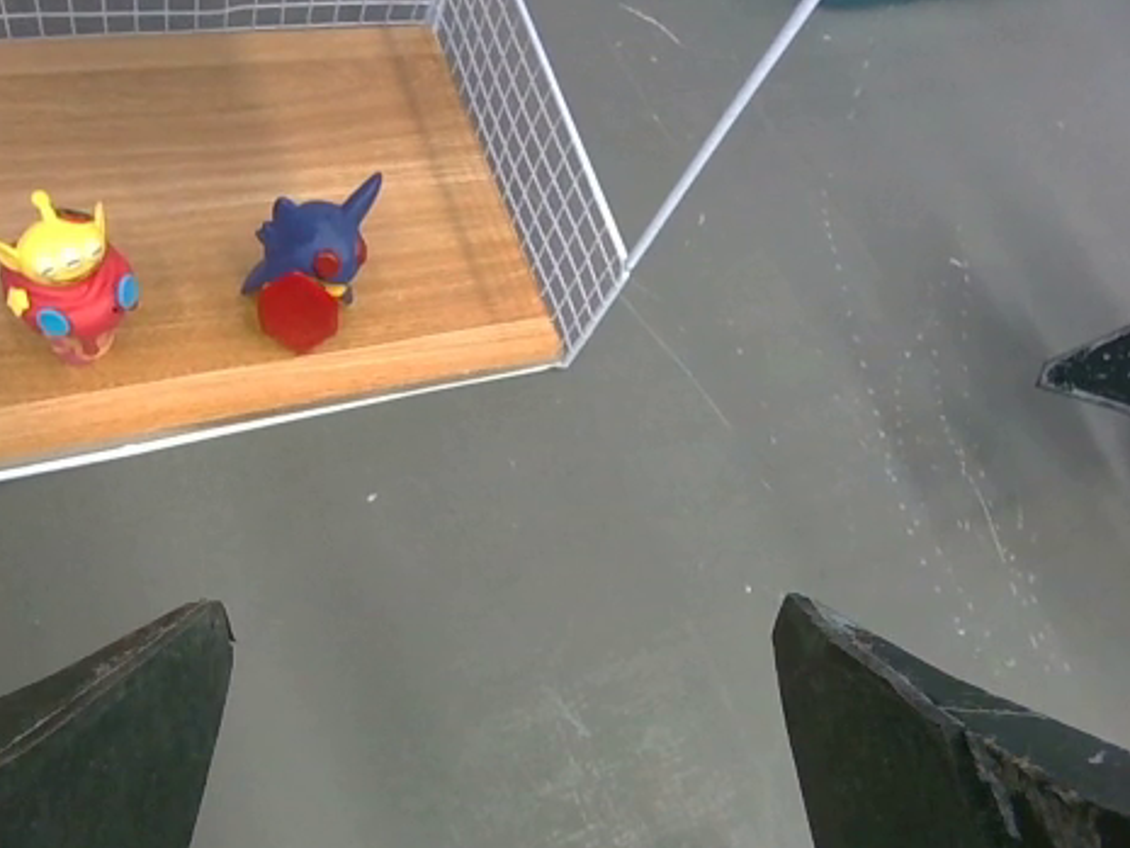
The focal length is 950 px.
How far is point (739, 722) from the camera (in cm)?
39.3
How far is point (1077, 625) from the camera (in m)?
0.463
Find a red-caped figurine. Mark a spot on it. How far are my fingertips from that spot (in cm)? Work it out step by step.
Where the fingertips would meet: at (497, 624), depth: about 14.9 cm
Red-caped figurine: at (71, 283), depth: about 30.8 cm
Forward = object depth - fingertip depth = 30.8 - 14.9 = 15.9 cm
Right of the fingertips: about -13.8 cm
Down from the fingertips: about -9.1 cm
Distance = sqrt(forward^2 + right^2 + down^2) = sqrt(15.9^2 + (-13.8)^2 + (-9.1)^2) = 22.9 cm
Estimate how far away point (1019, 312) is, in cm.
53.4
